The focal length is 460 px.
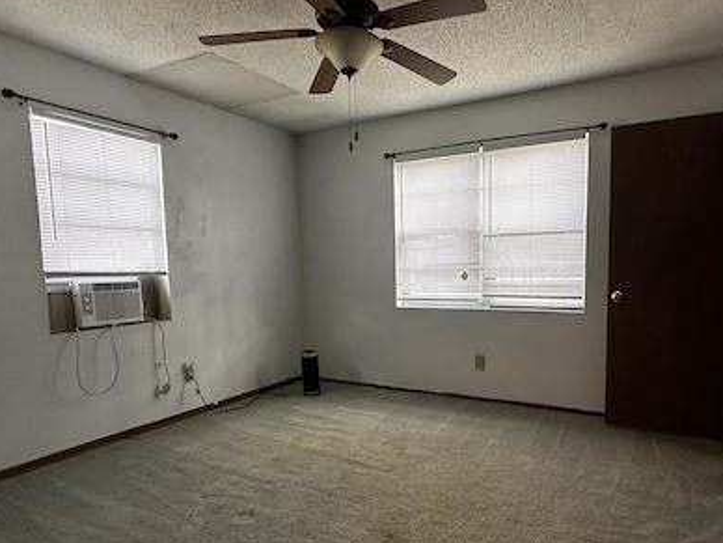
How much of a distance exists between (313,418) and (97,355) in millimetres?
1556

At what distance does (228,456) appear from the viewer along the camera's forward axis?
9.71 feet

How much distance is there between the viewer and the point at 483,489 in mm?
2286

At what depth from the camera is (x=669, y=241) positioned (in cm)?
286

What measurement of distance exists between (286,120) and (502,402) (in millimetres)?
3179

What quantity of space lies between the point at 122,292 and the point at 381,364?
225cm

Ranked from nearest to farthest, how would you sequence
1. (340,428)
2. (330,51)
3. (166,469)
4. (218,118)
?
(330,51), (166,469), (340,428), (218,118)

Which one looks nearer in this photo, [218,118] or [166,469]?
[166,469]

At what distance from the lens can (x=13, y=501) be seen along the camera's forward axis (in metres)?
2.51

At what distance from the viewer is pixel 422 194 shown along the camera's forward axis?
164 inches

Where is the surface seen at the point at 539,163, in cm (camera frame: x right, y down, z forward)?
(142, -83, 357)

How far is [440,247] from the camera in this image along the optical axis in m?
4.06

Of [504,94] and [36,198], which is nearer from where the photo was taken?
[36,198]

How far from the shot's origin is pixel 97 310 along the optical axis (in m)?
3.23

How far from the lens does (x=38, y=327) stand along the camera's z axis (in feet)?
9.79

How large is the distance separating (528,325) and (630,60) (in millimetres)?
1958

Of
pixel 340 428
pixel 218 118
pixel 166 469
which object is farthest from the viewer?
pixel 218 118

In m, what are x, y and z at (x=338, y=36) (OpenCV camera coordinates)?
(-0.08, -1.01, 2.14)

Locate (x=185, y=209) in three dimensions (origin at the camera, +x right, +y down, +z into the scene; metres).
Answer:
(-1.35, -0.46, 3.87)

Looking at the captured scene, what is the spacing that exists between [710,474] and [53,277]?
408 centimetres

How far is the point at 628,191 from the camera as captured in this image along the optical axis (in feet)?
9.87

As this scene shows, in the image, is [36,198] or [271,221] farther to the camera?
[271,221]

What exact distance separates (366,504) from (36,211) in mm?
2587
